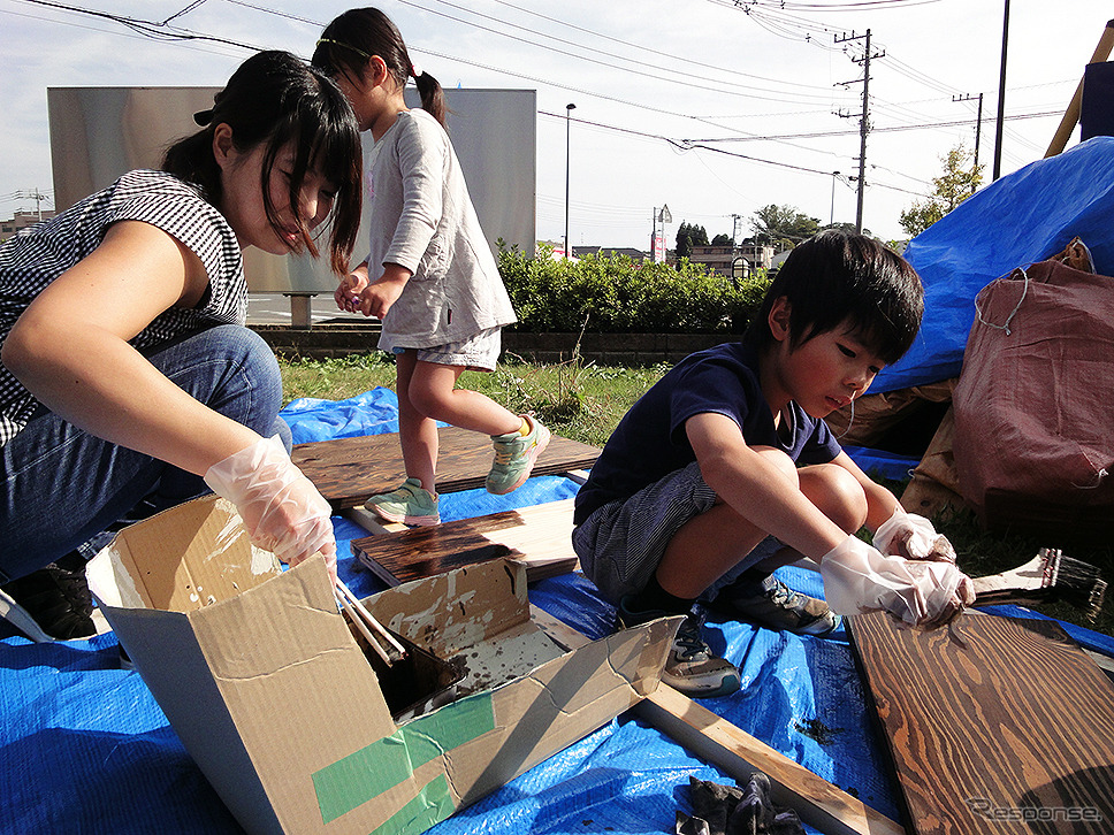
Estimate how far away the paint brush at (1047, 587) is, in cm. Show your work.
Opposite edges: (973, 580), (1104, 594)
Real size across the view ≈ 26.2 cm
Apparent size = √((1104 - 973)² + (594 - 580)²) = 132 px
Focal length ≈ 730 px
Distance from the camera = focal length × real size / apparent size = 730 × 26.2 / 132 = 144.9 cm
